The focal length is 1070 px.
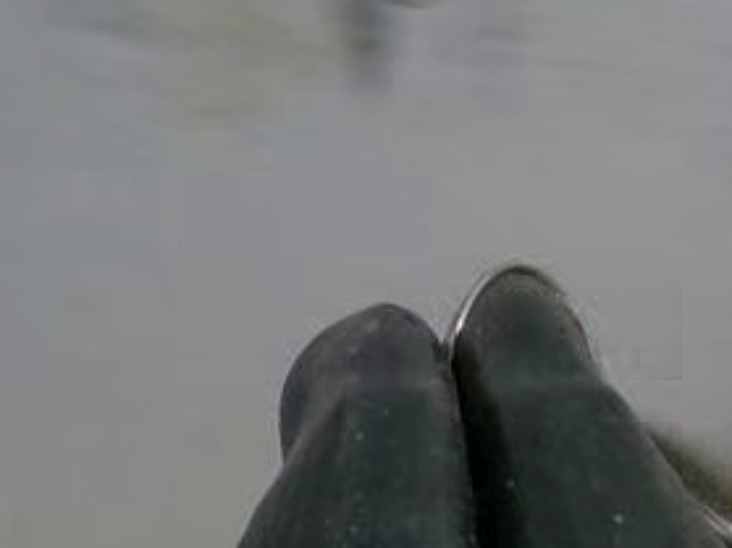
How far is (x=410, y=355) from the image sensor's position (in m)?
0.083

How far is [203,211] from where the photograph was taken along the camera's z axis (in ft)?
1.402

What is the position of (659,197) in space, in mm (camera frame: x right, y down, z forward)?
(112, -29, 411)

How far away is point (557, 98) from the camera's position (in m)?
0.399

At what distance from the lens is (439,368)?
8.4cm

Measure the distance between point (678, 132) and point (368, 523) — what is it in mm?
361

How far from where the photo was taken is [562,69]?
39.4 centimetres

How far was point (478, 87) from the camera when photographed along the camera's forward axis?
0.400m

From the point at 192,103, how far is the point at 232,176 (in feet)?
0.107

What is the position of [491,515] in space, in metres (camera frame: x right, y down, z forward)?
(0.008, 0.016, 0.069)

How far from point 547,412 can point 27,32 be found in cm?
37.8

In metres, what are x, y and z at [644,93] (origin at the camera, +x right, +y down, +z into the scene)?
(0.102, -0.067, 0.395)

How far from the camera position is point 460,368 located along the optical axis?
8.7 cm

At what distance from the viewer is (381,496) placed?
0.066 meters

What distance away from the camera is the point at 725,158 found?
401mm
